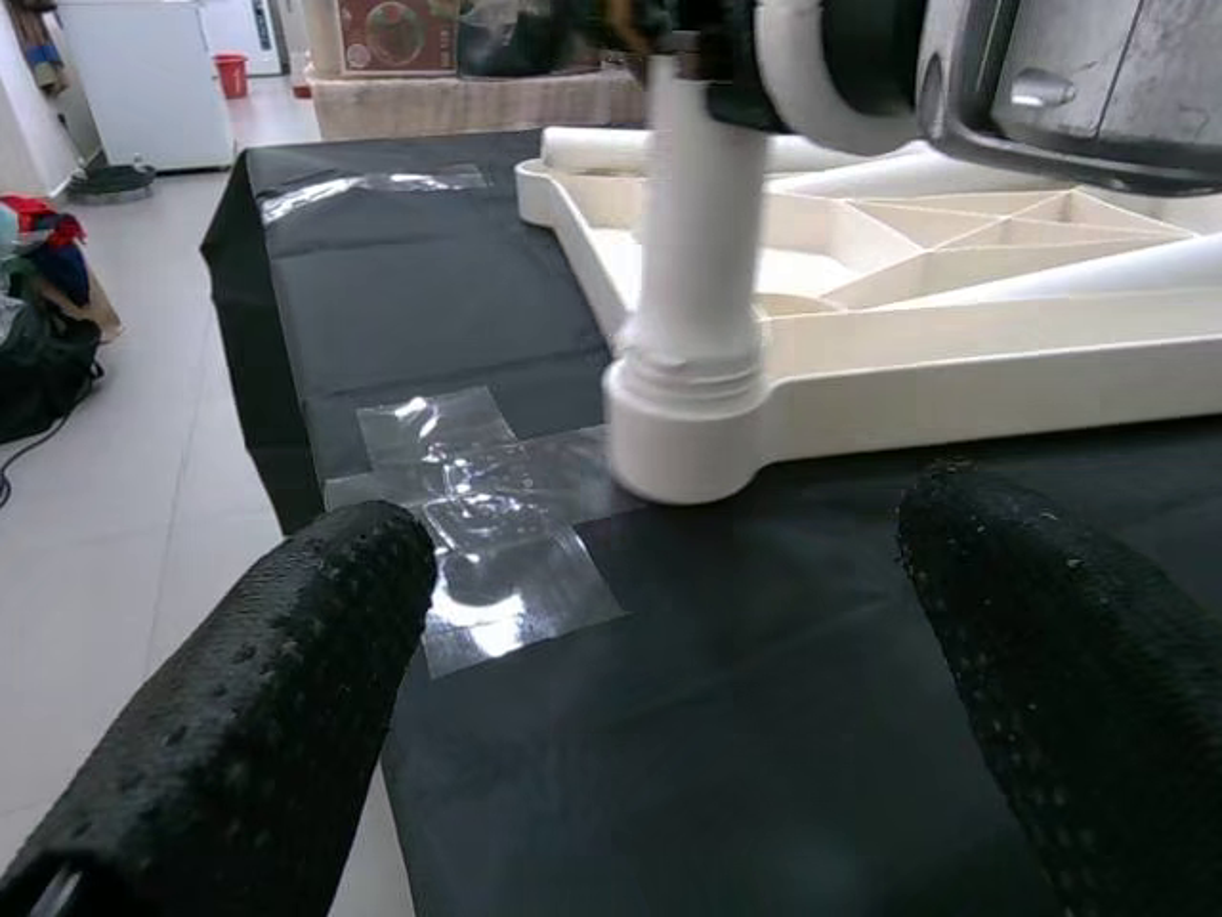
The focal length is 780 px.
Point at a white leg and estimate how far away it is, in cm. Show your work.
Pixel: (684, 390)
Opposite edges: (683, 501), (686, 81)
Size in the image = √((686 - 683)² + (501 - 81)²) = 420 px
Physical size ≈ 12.8 cm
Depth = focal length × physical size / size in the image = 780 × 12.8 / 420 = 23.8 cm
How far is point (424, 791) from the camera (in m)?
0.175
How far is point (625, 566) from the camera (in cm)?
24.0
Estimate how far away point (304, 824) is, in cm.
6.6
